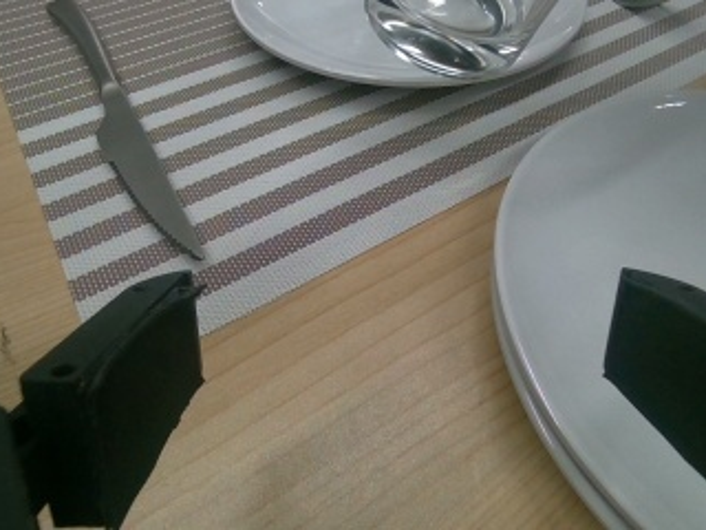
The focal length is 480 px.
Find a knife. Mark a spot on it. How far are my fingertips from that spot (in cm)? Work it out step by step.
Where the fingertips would meet: at (393, 296), depth ≈ 11.4 cm
Knife: at (124, 142), depth ≈ 21.4 cm
Forward = object depth − fingertip depth = 21.4 − 11.4 = 10.0 cm
Right of the fingertips ≈ -11.2 cm
Down from the fingertips ≈ -6.2 cm
Distance = √(forward² + right² + down²) = √(10.0² + (-11.2)² + (-6.2)²) = 16.2 cm
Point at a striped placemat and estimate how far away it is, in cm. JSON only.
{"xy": [316, 162], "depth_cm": 21.2}
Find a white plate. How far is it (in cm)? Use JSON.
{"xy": [316, 34], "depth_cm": 26.5}
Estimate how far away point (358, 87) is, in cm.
24.4
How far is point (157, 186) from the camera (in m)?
0.198
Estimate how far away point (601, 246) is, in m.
0.175
